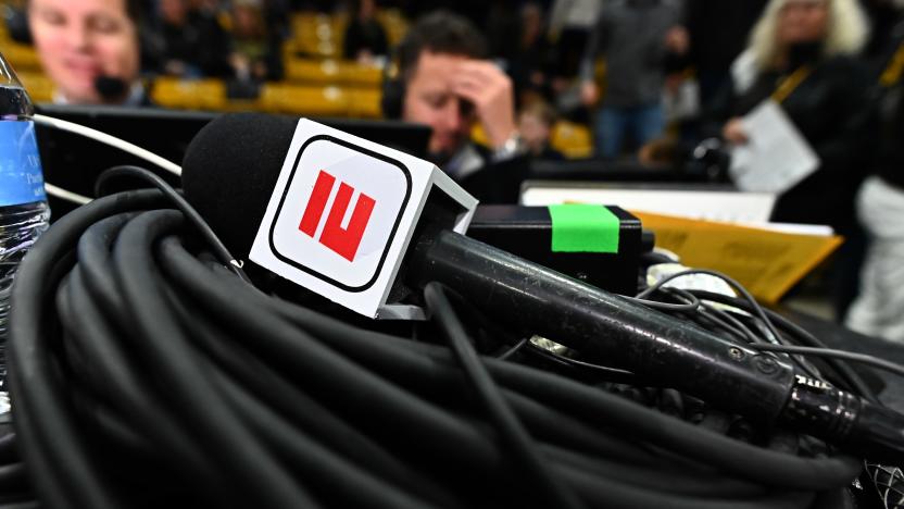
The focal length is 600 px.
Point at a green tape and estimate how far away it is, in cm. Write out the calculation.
Pixel: (584, 228)
Edges: (552, 224), (617, 233)
Size in pixels = √((617 - 552)² + (233 - 224)²) = 66 px
Actual size ≈ 3.9 cm
Distance from the camera = focal length × actual size / size in pixels = 600 × 3.9 / 66 = 35.5 cm
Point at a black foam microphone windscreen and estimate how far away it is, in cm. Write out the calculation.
Pixel: (236, 173)
Edges: (218, 235), (253, 113)
Size in pixels = √((253 - 218)² + (235 - 113)²) = 127 px
Actual size ≈ 6.5 cm
Distance from the camera = focal length × actual size / size in pixels = 600 × 6.5 / 127 = 30.7 cm
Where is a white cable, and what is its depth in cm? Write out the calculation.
Pixel: (108, 141)
Edges: (34, 115), (181, 169)
Size in pixels = √((181 - 34)² + (169 - 115)²) = 157 px
Actual size ≈ 10.1 cm
Distance from the camera = focal length × actual size / size in pixels = 600 × 10.1 / 157 = 38.6 cm
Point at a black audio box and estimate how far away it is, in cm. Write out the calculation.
Pixel: (569, 240)
Edges: (472, 221), (650, 249)
Size in pixels = √((650 - 472)² + (249 - 221)²) = 180 px
Actual size ≈ 10.6 cm
Distance from the camera = focal length × actual size / size in pixels = 600 × 10.6 / 180 = 35.3 cm
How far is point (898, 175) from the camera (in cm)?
117.5
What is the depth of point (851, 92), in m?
1.24
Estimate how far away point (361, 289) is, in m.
0.28
